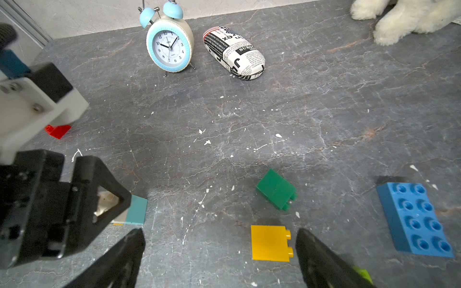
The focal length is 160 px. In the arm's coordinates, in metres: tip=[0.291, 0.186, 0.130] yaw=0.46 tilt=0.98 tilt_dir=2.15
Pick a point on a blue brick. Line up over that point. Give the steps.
Blue brick: at (412, 232)
Where the gripper would land: (239, 238)
Gap right in the image: about 0.170 m
Gap up in the image: about 0.006 m
Image right, in the arm's axes = (cos(yaw), sin(yaw)) = (cos(0.46), sin(0.46)) = (0.896, 0.444)
Image up, in the arm's axes = (-sin(yaw), cos(yaw)) = (-0.444, 0.896)
Move = gap right * image right + gap up * image up = 0.170 * (0.896, 0.444) + 0.006 * (-0.444, 0.896) = (0.150, 0.081) m
New position = tip + move = (0.291, 0.186) + (0.150, 0.081) = (0.441, 0.267) m
Length of the move = sqrt(0.150^2 + 0.081^2) = 0.170 m
Lined up to begin with (within 0.02 m)? 0.170 >= 0.02, so no
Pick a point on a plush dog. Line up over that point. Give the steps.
Plush dog: at (413, 20)
Where the gripper would land: (239, 238)
Gap right in the image: about 0.290 m
Gap up in the image: about 0.283 m
Image right, in the arm's axes = (cos(yaw), sin(yaw)) = (cos(0.46), sin(0.46)) = (0.896, 0.444)
Image up, in the arm's axes = (-sin(yaw), cos(yaw)) = (-0.444, 0.896)
Move = gap right * image right + gap up * image up = 0.290 * (0.896, 0.444) + 0.283 * (-0.444, 0.896) = (0.134, 0.382) m
New position = tip + move = (0.291, 0.186) + (0.134, 0.382) = (0.425, 0.568) m
Length of the move = sqrt(0.134^2 + 0.382^2) = 0.405 m
Lined up to begin with (within 0.02 m)? 0.405 >= 0.02, so no
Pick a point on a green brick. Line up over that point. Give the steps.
Green brick: at (276, 188)
Where the gripper would land: (239, 238)
Gap right in the image: about 0.049 m
Gap up in the image: about 0.050 m
Image right, in the arm's axes = (cos(yaw), sin(yaw)) = (cos(0.46), sin(0.46)) = (0.896, 0.444)
Image up, in the arm's axes = (-sin(yaw), cos(yaw)) = (-0.444, 0.896)
Move = gap right * image right + gap up * image up = 0.049 * (0.896, 0.444) + 0.050 * (-0.444, 0.896) = (0.022, 0.067) m
New position = tip + move = (0.291, 0.186) + (0.022, 0.067) = (0.313, 0.253) m
Length of the move = sqrt(0.022^2 + 0.067^2) = 0.071 m
Lined up to begin with (within 0.02 m)? 0.071 >= 0.02, so no
